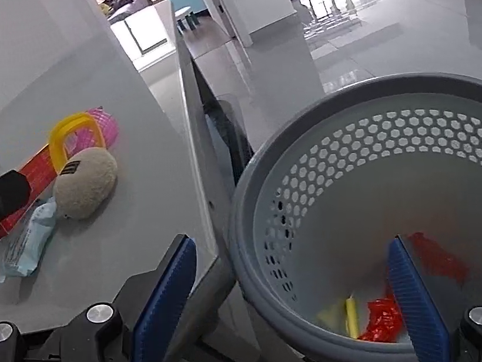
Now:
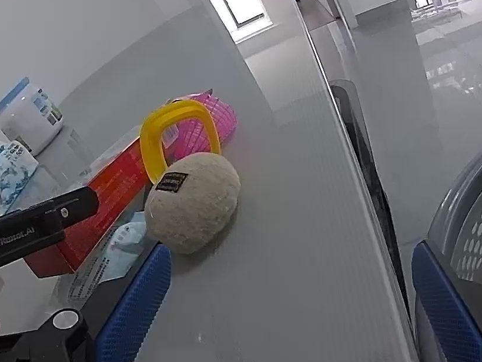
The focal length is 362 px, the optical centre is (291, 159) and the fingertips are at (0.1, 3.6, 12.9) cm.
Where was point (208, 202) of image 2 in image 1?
[94, 177]
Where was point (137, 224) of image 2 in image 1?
[50, 204]
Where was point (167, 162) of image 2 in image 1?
[68, 158]
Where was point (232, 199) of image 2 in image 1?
[110, 175]
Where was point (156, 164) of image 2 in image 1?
[61, 162]
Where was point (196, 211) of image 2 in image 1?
[86, 184]
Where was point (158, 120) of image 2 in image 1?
[61, 130]
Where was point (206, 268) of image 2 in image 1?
[95, 226]
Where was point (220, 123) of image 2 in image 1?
[105, 129]
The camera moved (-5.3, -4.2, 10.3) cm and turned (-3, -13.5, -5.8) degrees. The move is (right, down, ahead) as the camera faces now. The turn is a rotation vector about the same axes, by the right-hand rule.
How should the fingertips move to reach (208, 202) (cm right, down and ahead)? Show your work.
In image 1: (94, 177)
Lens distortion: large, but it mostly cancels out here
Corrected for the turn = (94, 177) rotated by (3, 13.5, 5.8) degrees = (194, 143)
Disparity in y = 143 - 202 = -59 px
Pixels from centre = 143 - 159 = -16 px
Depth = (focal length * move down - pixels from centre * move ahead) / disparity = (362 * (-4.2) - (-16) * 10.3) / (-59) = (-1520.4 - (-164.8)) / (-59) = -1355.6 / (-59) = 23.0 cm
Right of the camera = (x - centre x) * depth / focal length = (208 - 291) * 23.0 / 362 = -5.3 cm
Down from the camera = (y - centre y) * depth / focal length = (202 - 159) * 23.0 / 362 = 2.7 cm
Offset = (right, down, depth) - fingertips = (-5.3, 2.7, 23.0) - (0.1, 3.6, 12.9) = (-5.4, -0.9, 10.1) cm
Between the fingers? no
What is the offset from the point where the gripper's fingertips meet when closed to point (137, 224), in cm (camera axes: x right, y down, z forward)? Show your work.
In image 1: (50, 204)
Lens distortion: large, but it mostly cancels out here
Corrected for the turn = (50, 204) rotated by (3, 13.5, 5.8) degrees = (157, 163)
Disparity in y = 163 - 224 = -61 px
Pixels from centre = 163 - 159 = 4 px
Depth = (focal length * move down - pixels from centre * move ahead) / disparity = (362 * (-4.2) - 4 * 10.3) / (-61) = (-1520.4 - 41.2) / (-61) = -1561.6 / (-61) = 25.6 cm
Right of the camera ≈ -11.8 cm
Down from the camera ≈ 5.0 cm
Offset = (right, down, depth) - fingertips = (-11.8, 5.0, 25.6) - (0.1, 3.6, 12.9) = (-11.9, 1.4, 12.7) cm
Between the fingers? no
